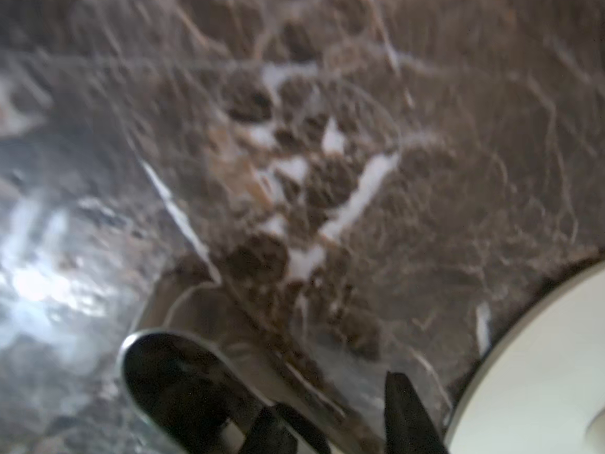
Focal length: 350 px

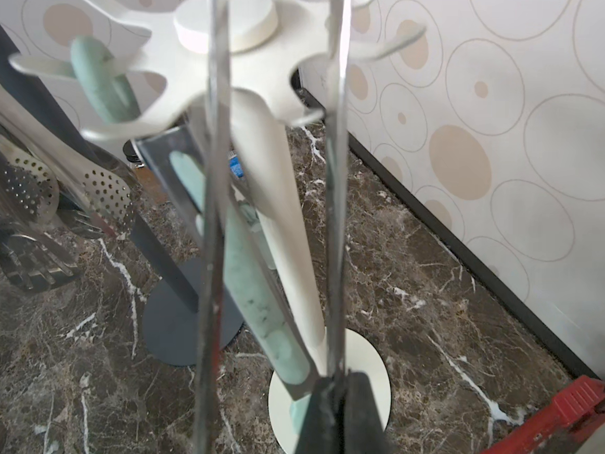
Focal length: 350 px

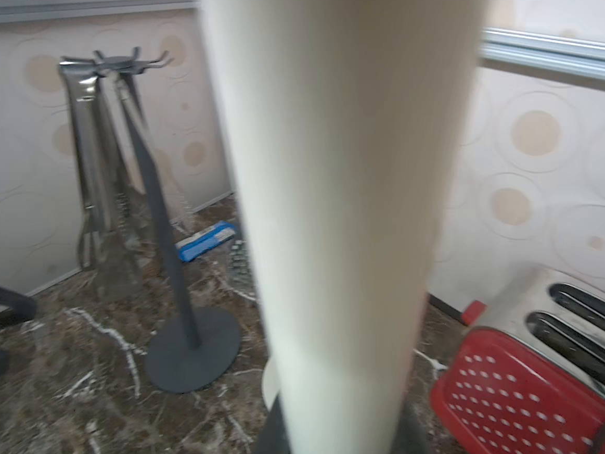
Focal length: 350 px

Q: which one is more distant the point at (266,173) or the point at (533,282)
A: point at (533,282)
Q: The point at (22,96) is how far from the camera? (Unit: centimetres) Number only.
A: 60.9
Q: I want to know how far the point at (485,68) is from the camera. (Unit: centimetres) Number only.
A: 42.7
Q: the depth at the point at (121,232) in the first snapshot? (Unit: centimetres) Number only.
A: 7.9
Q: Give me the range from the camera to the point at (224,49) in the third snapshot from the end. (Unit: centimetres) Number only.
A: 6.8
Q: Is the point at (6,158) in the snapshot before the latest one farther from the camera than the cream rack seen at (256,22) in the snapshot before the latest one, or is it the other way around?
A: point at (6,158) in the snapshot before the latest one
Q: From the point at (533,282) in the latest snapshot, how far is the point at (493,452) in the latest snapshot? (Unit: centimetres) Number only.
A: 19.1
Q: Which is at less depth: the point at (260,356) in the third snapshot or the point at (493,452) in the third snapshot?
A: point at (493,452) in the third snapshot
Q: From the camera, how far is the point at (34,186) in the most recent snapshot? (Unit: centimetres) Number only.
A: 67.9
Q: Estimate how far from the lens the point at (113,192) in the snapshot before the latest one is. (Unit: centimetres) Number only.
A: 26.9
